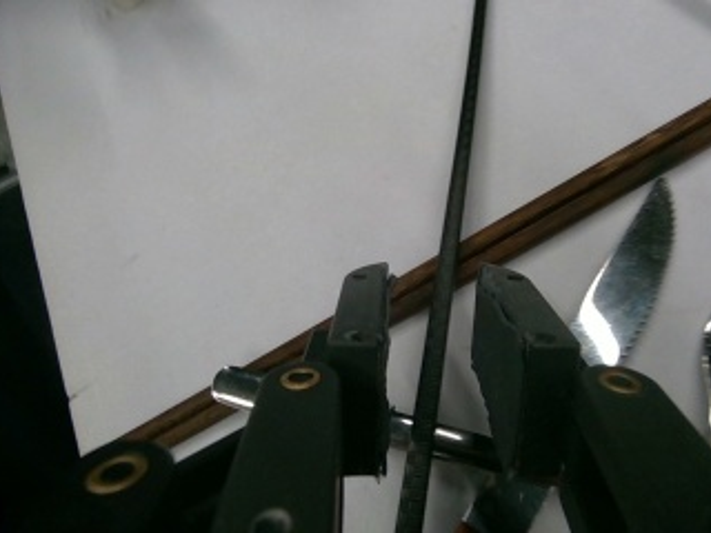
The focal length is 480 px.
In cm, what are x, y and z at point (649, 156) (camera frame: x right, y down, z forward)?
(8.4, -3.1, 13.2)

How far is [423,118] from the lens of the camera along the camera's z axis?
163mm

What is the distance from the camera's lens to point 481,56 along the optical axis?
0.554ft

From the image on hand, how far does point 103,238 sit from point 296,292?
0.252ft

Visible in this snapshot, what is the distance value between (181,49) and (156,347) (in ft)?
0.430

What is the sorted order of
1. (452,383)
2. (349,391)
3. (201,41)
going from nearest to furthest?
(349,391)
(452,383)
(201,41)

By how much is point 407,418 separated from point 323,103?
0.378ft

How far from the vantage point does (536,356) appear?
6.6 cm

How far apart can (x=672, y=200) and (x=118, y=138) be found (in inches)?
7.64

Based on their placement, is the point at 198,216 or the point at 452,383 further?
the point at 198,216

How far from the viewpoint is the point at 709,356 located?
11.1cm

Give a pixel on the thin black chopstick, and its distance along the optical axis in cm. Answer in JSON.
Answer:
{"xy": [454, 223], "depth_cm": 14.1}

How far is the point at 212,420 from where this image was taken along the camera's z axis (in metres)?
0.132

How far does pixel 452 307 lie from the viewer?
0.132 metres

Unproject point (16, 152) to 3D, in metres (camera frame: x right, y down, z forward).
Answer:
(-0.137, -0.046, 0.203)

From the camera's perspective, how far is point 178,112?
192 millimetres

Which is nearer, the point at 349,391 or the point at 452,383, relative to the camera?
the point at 349,391

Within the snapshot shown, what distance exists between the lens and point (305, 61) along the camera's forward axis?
0.618 ft
